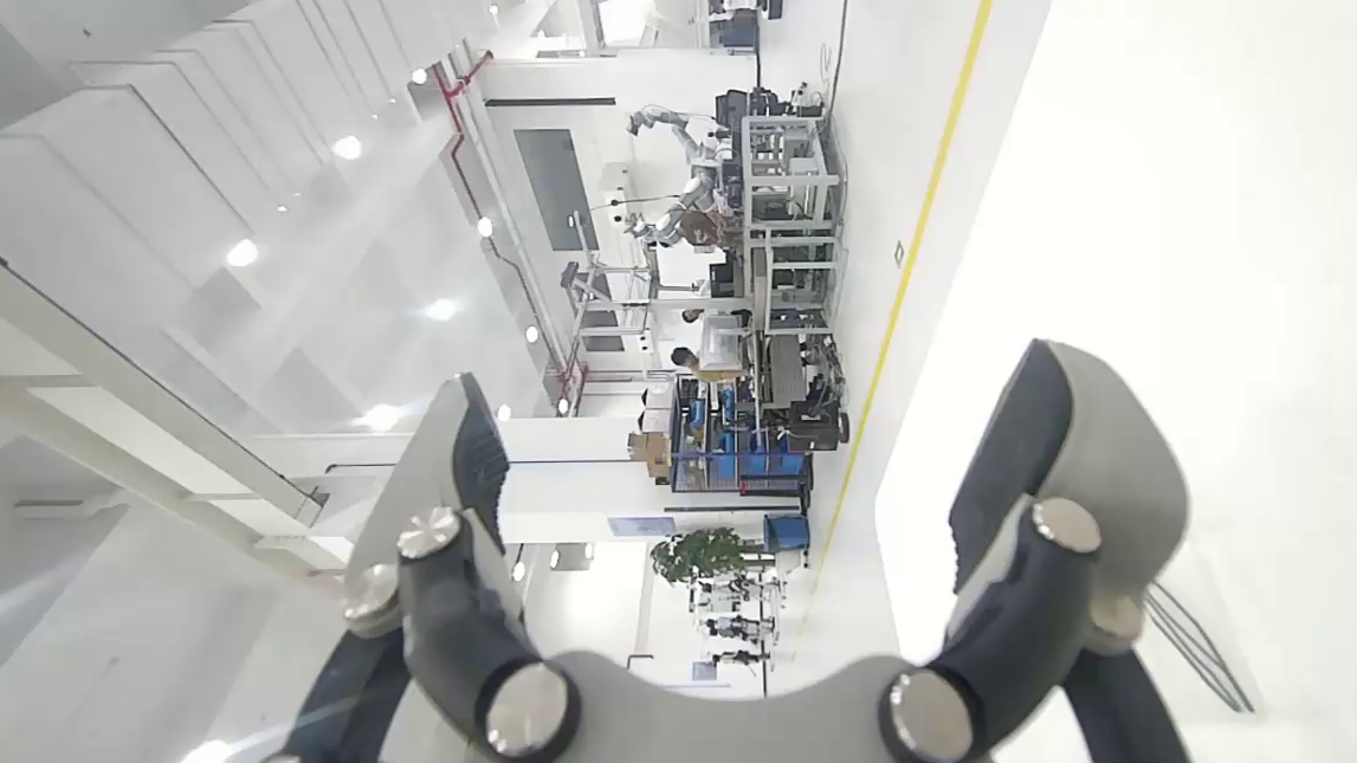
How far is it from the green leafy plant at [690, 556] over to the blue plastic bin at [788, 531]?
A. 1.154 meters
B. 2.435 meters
A
